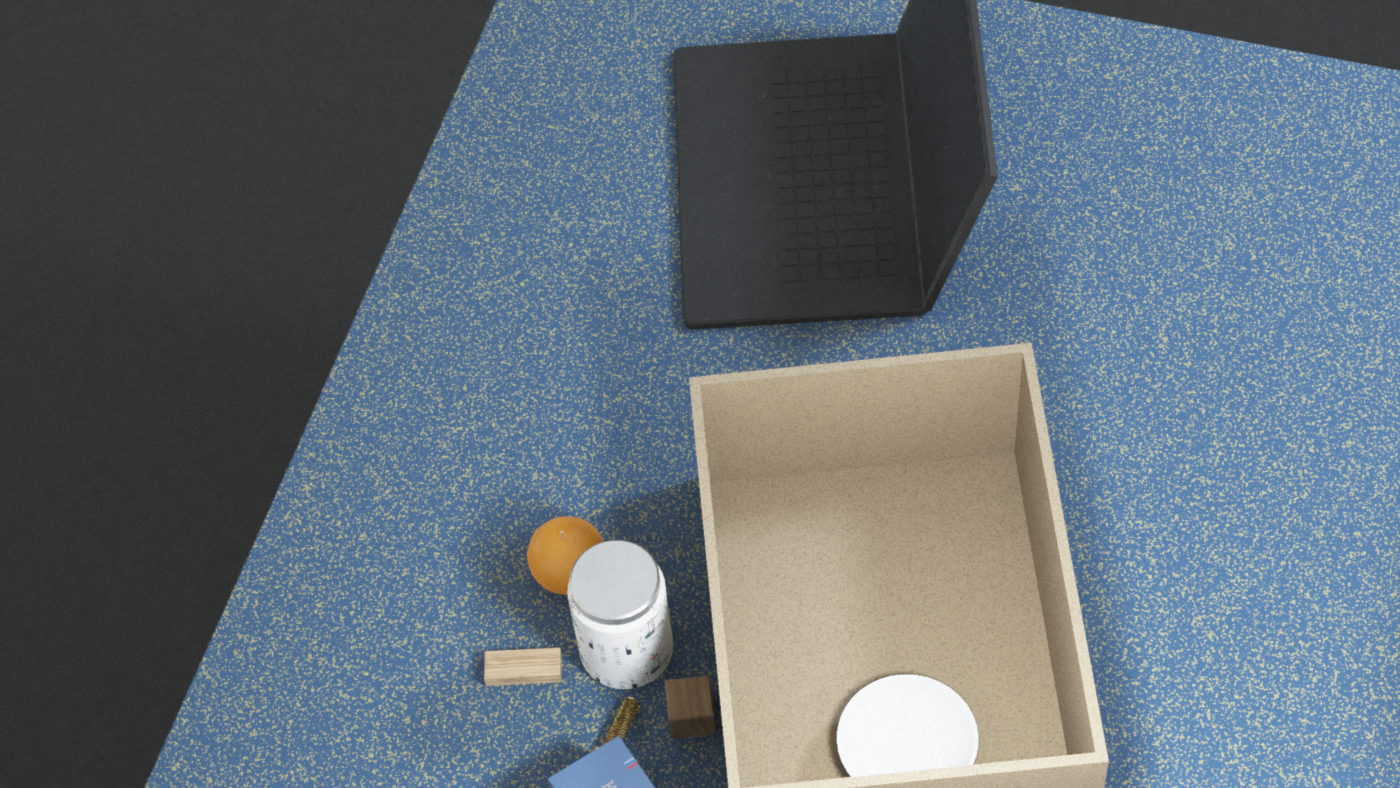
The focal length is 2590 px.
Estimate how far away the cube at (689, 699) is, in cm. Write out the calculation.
Physical span ≈ 5.0 cm
Opposite edges: (687, 678), (693, 736)
Span in pixels = √((693 − 687)² + (736 − 678)²) = 58 px
Depth = focal length × physical span / span in pixels = 2590 × 5.0 / 58 = 223.3 cm
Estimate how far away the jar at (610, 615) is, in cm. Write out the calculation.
Physical span ≈ 8.1 cm
Opposite edges: (573, 621), (667, 607)
Span in pixels = √((667 − 573)² + (621 − 607)²) = 95 px
Depth = focal length × physical span / span in pixels = 2590 × 8.1 / 95 = 220.8 cm
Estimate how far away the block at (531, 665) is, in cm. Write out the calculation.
Physical span ≈ 6.8 cm
Opposite edges: (484, 668), (561, 664)
Span in pixels = √((561 − 484)² + (668 − 664)²) = 77 px
Depth = focal length × physical span / span in pixels = 2590 × 6.8 / 77 = 228.7 cm
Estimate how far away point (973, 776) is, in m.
2.044
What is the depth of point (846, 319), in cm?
248.5
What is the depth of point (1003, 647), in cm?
228.7
